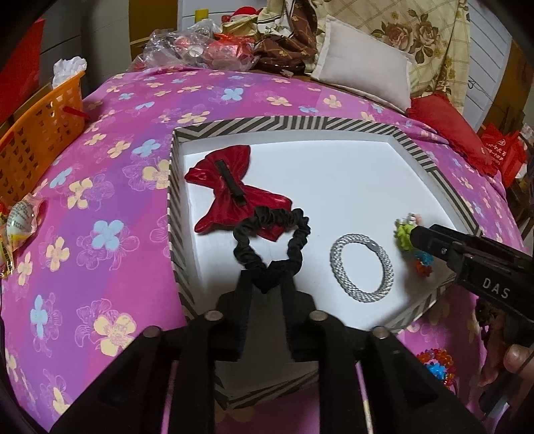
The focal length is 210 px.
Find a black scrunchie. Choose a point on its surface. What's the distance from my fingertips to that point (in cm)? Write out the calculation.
Where the fingertips would meet: at (266, 277), depth ≈ 13.1 cm
Black scrunchie: at (266, 277), depth ≈ 12.1 cm
Forward = object depth - fingertip depth = 12.1 - 13.1 = -1.0 cm
Right of the fingertips ≈ 0.0 cm
Down from the fingertips ≈ -0.2 cm
Distance = √(forward² + right² + down²) = √((-1.0)² + 0.0² + (-0.2)²) = 1.0 cm
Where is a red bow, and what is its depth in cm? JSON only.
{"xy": [230, 192], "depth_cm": 15.6}
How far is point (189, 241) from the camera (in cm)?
13.9
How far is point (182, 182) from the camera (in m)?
0.165
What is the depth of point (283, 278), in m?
0.108
